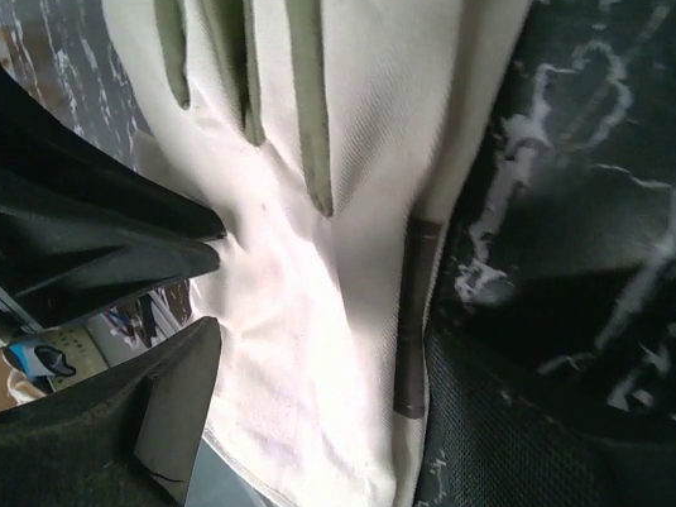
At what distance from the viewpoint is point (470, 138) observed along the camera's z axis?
0.112 metres

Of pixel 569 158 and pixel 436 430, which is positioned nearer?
pixel 569 158

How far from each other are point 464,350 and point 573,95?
5.7 cm

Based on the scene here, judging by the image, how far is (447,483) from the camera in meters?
0.174

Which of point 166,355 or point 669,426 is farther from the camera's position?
point 166,355

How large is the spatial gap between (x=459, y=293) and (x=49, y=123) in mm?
177

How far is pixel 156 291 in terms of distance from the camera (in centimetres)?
40.6

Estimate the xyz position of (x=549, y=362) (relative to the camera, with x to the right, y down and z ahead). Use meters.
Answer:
(0.052, 0.027, 0.122)

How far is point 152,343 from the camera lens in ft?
1.505

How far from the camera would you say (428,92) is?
10.3 cm

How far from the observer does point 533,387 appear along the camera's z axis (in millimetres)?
89

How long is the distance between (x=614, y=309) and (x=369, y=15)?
8.0cm

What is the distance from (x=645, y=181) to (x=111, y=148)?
1.170ft

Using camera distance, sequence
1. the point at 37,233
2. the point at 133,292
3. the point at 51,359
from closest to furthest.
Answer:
the point at 37,233
the point at 133,292
the point at 51,359

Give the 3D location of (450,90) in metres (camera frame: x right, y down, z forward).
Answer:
(0.023, -0.034, 0.103)

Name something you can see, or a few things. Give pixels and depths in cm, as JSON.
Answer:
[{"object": "glove", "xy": [344, 269], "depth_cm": 13.9}]

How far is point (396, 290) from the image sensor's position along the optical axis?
0.136m

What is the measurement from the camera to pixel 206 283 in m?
0.231
